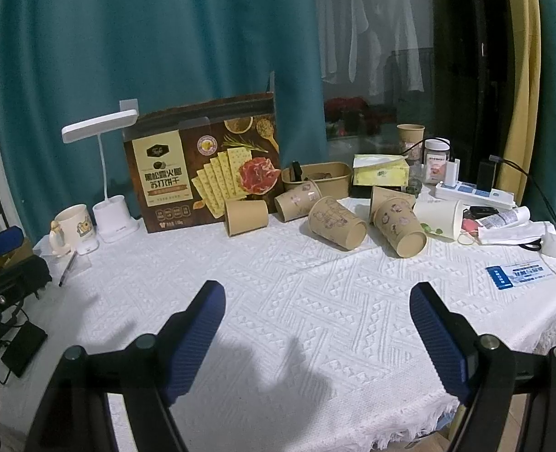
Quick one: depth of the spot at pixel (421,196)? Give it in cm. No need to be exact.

Roughly 58 cm from the viewpoint.

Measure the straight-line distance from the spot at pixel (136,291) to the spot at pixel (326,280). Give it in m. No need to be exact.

Straight line: 0.31 m.

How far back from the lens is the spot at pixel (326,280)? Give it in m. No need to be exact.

About 0.40 m.

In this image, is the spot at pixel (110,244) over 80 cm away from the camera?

No

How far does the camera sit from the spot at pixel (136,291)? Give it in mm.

It's 423 mm away.

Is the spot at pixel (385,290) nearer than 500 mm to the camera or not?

Yes

